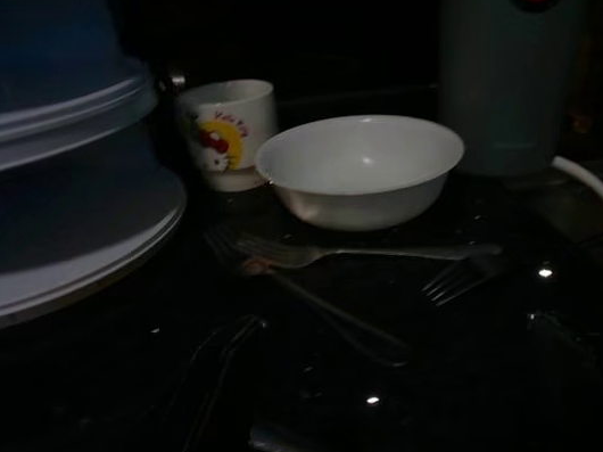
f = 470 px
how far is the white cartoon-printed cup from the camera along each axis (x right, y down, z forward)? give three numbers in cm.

[-11.2, -10.0, 37.0]

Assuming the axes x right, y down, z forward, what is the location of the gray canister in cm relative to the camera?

[10.4, -16.1, 33.5]

